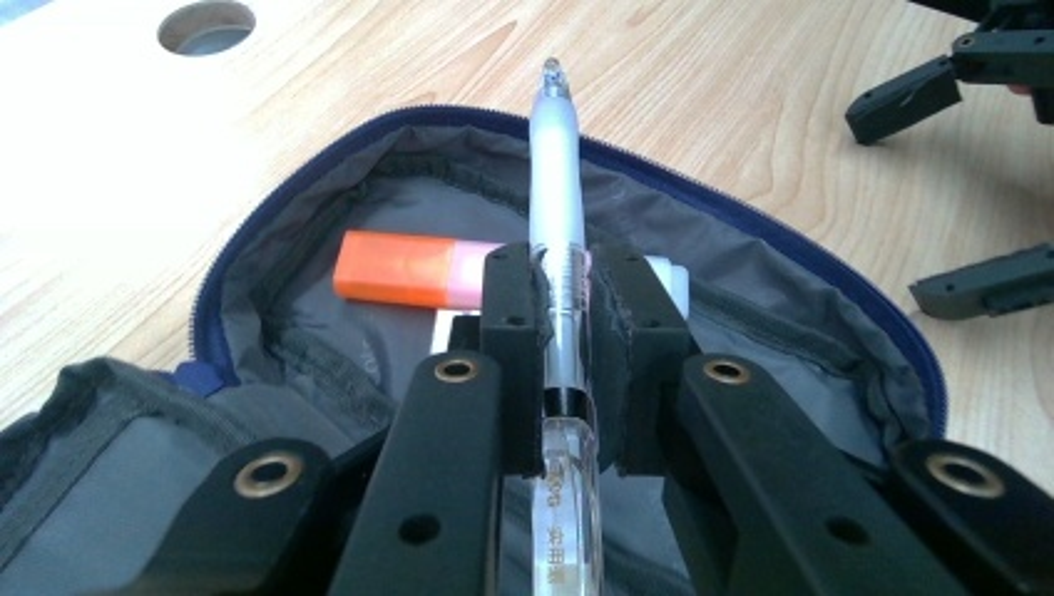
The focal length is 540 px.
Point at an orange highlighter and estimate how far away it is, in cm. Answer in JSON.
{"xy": [408, 269], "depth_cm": 18.1}
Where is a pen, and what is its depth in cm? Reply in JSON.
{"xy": [565, 502], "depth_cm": 8.9}
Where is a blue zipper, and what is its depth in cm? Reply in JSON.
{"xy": [602, 155], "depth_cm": 20.0}
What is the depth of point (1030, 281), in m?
0.173
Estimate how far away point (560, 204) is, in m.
0.126
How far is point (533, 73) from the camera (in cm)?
27.5
